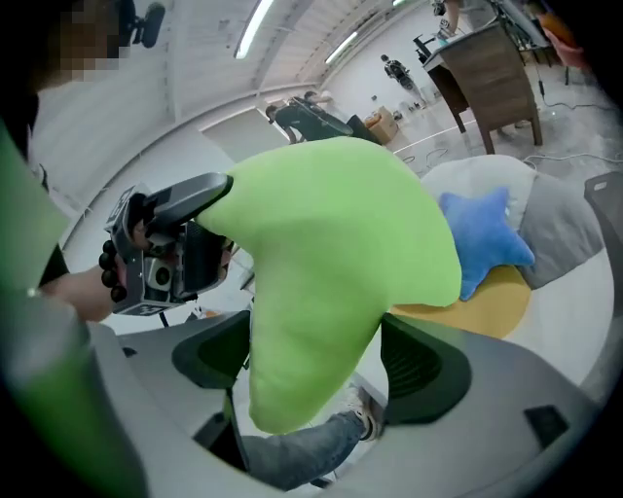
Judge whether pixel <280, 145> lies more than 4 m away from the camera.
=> no
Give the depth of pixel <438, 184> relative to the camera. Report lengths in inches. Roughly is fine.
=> Approximately 18 in.
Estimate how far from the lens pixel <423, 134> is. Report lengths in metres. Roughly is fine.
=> Somewhere near 1.46 m.
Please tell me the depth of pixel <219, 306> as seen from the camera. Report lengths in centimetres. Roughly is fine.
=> 157 cm.
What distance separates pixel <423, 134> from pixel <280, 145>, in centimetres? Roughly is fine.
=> Approximately 252 cm.
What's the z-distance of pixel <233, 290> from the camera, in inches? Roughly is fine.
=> I'd say 67 in.
